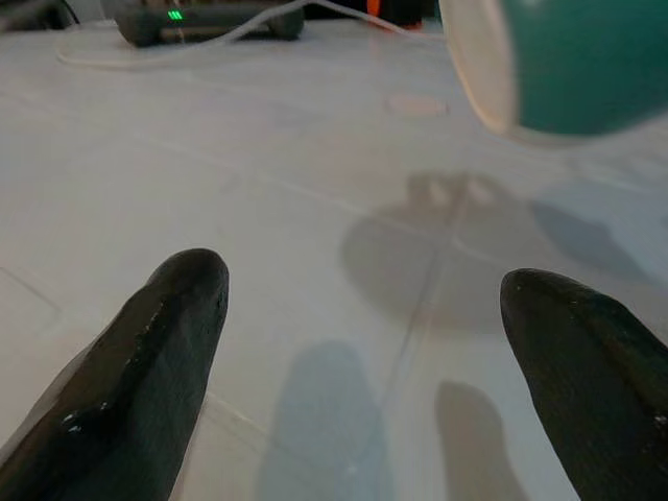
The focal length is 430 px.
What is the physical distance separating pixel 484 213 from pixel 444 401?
4.42 inches

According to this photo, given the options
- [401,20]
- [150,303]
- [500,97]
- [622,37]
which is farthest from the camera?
[401,20]

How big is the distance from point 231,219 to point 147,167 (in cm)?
7.8

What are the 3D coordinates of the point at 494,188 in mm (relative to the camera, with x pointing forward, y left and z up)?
(230, -88, 35)

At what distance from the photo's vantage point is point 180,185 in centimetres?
22.4

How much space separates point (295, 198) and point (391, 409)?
12.2 centimetres

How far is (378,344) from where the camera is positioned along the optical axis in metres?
0.144

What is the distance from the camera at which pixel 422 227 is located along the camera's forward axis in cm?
19.9

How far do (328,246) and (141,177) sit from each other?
120mm

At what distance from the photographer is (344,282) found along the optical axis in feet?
0.552

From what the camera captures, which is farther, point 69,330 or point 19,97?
point 19,97

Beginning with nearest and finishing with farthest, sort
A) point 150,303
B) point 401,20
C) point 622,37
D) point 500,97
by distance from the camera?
point 150,303, point 622,37, point 500,97, point 401,20

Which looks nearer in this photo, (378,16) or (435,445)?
(435,445)

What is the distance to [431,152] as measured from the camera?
26.1 cm

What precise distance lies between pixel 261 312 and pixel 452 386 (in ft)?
0.234

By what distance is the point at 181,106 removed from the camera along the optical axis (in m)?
0.317

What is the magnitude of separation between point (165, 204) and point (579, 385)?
0.193 meters

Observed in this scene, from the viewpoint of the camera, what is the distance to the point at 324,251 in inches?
7.20

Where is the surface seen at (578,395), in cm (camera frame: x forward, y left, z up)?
(7.1, -4.2, -2.5)

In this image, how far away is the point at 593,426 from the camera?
6.7cm

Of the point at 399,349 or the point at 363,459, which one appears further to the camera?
the point at 399,349

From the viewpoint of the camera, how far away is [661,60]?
105 mm

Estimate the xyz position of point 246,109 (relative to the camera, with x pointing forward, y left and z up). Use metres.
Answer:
(0.316, 0.068, 0.108)
